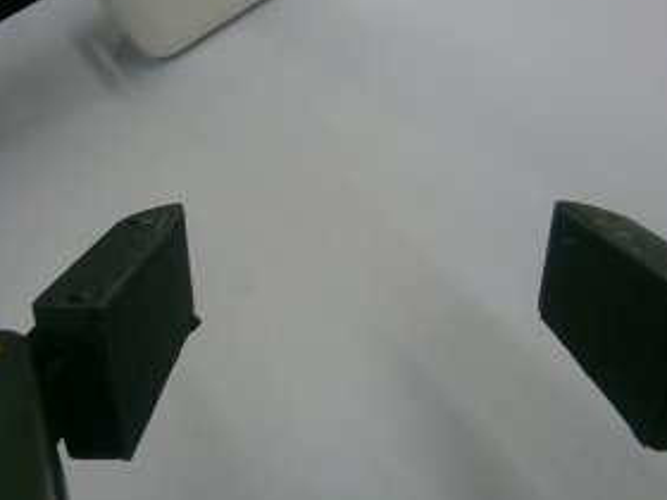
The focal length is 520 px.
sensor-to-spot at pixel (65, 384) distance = 72 mm
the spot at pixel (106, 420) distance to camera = 74 mm
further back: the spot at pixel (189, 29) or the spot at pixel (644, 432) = the spot at pixel (189, 29)
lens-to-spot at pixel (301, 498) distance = 159 mm
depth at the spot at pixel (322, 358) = 186 mm
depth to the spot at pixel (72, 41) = 406 mm
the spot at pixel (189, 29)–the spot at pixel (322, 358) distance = 252 mm
